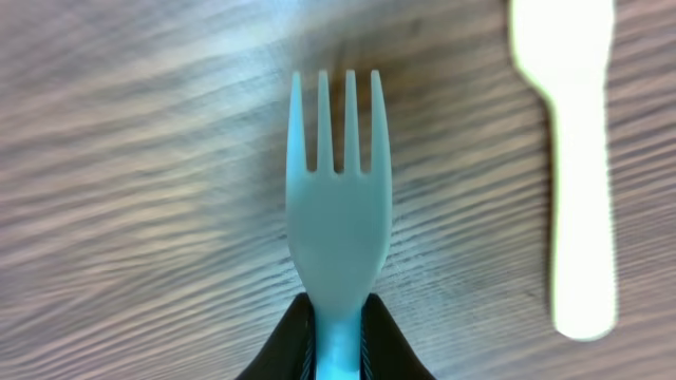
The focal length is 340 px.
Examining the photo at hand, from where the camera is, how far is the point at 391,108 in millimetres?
109

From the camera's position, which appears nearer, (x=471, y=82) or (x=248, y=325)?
(x=471, y=82)

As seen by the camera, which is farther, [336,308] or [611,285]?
[611,285]

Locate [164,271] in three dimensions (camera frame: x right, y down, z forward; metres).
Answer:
(-0.066, 0.032, 0.132)

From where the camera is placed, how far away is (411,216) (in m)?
0.125

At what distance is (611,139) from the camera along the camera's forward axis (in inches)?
4.52

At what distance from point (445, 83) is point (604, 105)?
0.176 feet

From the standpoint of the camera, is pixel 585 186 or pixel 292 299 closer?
pixel 585 186

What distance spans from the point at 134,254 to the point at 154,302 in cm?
2.3

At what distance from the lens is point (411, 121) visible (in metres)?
0.111

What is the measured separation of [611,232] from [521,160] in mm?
50

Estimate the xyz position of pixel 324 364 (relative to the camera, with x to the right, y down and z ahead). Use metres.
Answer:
(-0.002, 0.042, 0.080)

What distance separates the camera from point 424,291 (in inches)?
5.43

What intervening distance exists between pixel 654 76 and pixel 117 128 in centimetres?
17.1

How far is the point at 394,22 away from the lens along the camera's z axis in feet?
0.326

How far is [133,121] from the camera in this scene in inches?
4.30

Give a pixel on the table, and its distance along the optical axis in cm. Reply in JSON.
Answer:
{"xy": [475, 169], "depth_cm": 11.8}

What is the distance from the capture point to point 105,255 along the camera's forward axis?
0.421ft

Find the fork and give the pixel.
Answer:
[338, 211]
